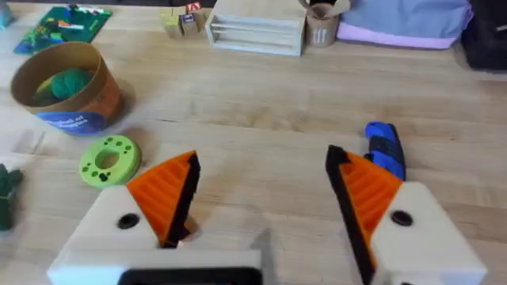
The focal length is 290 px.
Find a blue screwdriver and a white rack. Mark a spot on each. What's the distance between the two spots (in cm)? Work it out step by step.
Blue screwdriver: at (386, 148), depth ≈ 40.6 cm
White rack: at (257, 32), depth ≈ 55.7 cm
Gap in the image plane ≈ 28.3 cm
Depth gap = 55.7 - 40.6 = 15.1 cm
Straight-line distance = √(gap in the image plane² + depth gap²) = √(28.3² + 15.1²) = 32.1 cm
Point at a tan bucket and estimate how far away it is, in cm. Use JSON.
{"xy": [67, 87], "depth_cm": 42.6}
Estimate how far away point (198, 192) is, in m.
0.43
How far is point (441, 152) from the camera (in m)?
0.43
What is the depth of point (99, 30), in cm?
65.9
